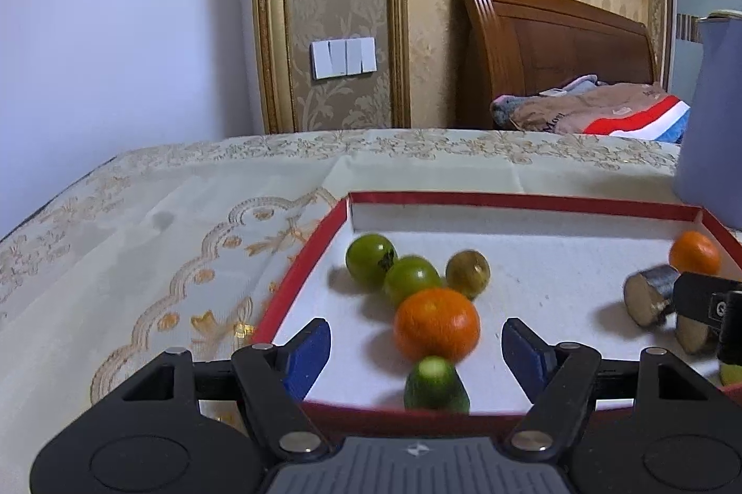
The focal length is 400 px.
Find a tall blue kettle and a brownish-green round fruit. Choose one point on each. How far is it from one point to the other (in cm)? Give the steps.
Tall blue kettle: pixel (724, 157), depth ≈ 31.8 cm
Brownish-green round fruit: pixel (468, 271), depth ≈ 24.0 cm
Difference in the image plane ≈ 30.9 cm
Depth difference = 31.8 − 24.0 = 7.8 cm
Distance = √(difference in the image plane² + depth difference²) = √(30.9² + 7.8²) = 31.9 cm
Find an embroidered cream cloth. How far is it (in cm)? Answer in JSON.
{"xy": [172, 245], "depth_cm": 30.8}
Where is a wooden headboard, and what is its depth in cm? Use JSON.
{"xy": [533, 40], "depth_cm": 122.9}
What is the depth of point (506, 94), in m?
1.145
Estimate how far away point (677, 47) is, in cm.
267.0
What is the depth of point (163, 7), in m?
0.620
